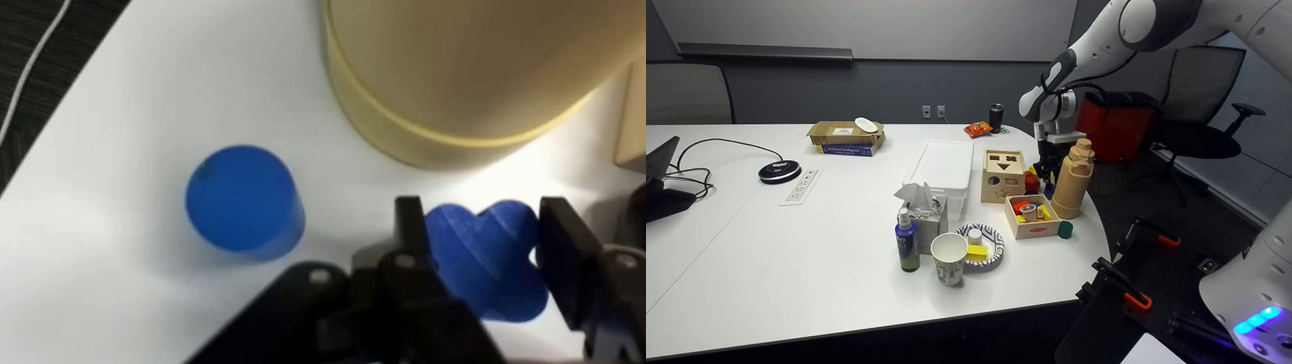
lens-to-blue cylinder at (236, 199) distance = 15 cm.
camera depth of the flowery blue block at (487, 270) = 17 cm.
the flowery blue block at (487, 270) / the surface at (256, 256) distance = 7 cm.
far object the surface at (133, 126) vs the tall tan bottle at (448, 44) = The surface at (133, 126).
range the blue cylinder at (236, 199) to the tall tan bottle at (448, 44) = 7 cm.
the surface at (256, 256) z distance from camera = 17 cm.
